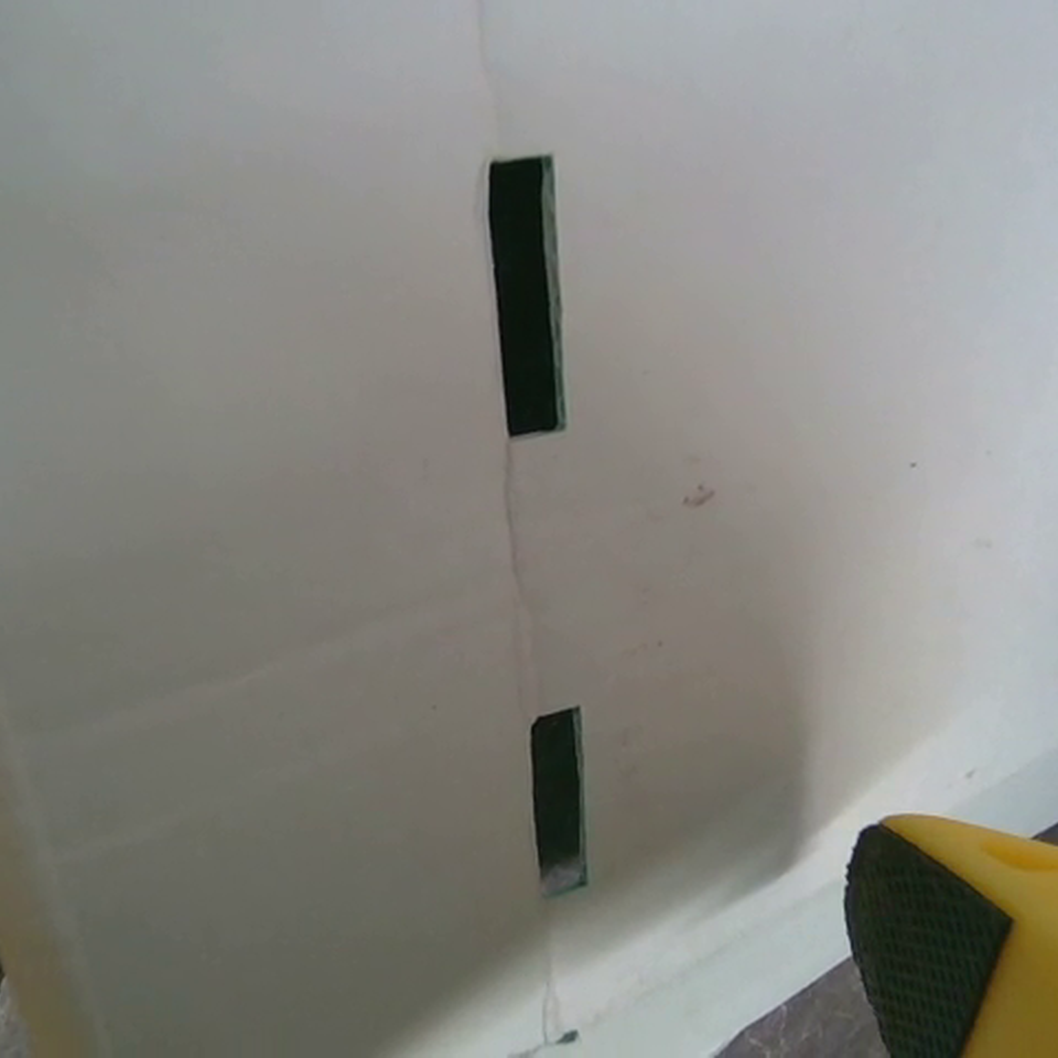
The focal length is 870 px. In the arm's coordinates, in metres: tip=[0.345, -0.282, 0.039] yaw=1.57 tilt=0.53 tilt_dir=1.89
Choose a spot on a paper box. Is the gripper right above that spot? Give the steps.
Paper box: pixel (283, 508)
Going straight down, the gripper lands at: (436, 852)
Error right in the image ≈ -0.018 m
Error up in the image ≈ 0.043 m
Image right, in the arm's axes = (cos(yaw), sin(yaw)) = (cos(1.57), sin(1.57)) = (0.001, 1.000)
Image up, in the arm's axes = (-sin(yaw), cos(yaw)) = (-1.000, 0.001)
Move = error right × image right + error up × image up = -0.018 × (0.001, 1.000) + 0.043 × (-1.000, 0.001) = (-0.043, -0.018) m
New position = tip + move = (0.345, -0.282) + (-0.043, -0.018) = (0.302, -0.300) m
Distance to move = √((-0.043)² + (-0.018)²) = 0.047 m
Lined up (within 0.02 m)? 0.047 ≥ 0.02, so no
